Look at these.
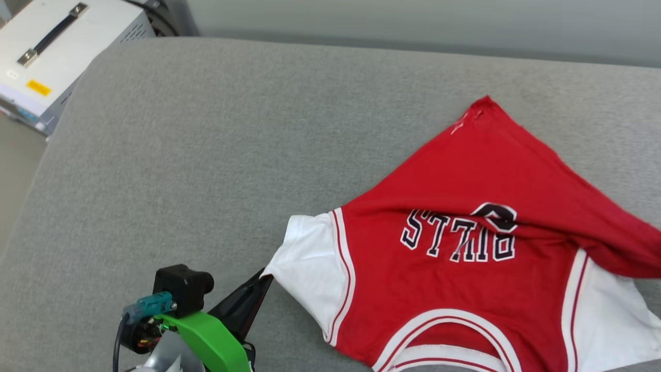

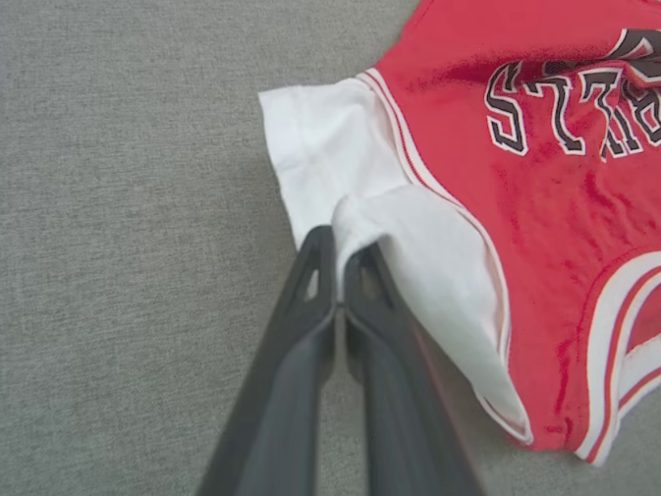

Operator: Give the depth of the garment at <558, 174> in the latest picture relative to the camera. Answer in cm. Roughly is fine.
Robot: I'd say 26 cm.
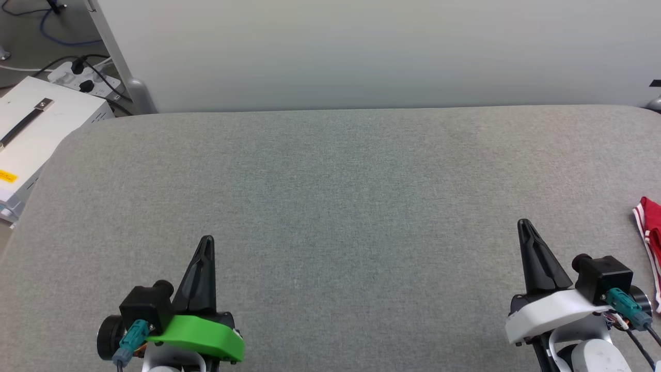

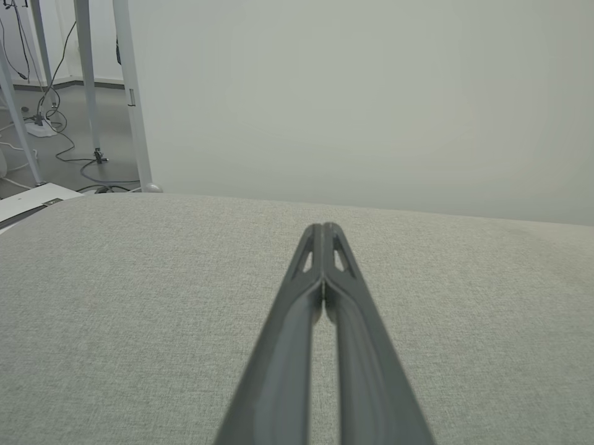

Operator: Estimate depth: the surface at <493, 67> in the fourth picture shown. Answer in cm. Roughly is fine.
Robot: Maybe 50 cm.
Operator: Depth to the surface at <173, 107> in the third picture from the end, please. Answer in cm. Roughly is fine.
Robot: Somewhere near 21 cm.
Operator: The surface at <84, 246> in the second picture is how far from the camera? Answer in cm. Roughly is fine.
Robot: Roughly 18 cm from the viewpoint.
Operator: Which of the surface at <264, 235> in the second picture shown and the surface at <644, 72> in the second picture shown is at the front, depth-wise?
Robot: Looks like the surface at <264, 235> in the second picture shown.
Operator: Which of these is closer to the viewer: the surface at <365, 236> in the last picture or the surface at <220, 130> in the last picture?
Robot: The closer one is the surface at <365, 236> in the last picture.
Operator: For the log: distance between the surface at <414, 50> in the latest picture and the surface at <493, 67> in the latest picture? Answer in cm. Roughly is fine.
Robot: Just about 15 cm.
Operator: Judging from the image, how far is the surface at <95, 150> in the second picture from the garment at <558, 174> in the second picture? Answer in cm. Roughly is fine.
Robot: They're about 23 cm apart.
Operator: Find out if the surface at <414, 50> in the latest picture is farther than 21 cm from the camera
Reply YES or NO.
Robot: YES
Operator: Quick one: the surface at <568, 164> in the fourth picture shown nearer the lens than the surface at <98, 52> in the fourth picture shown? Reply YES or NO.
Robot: YES
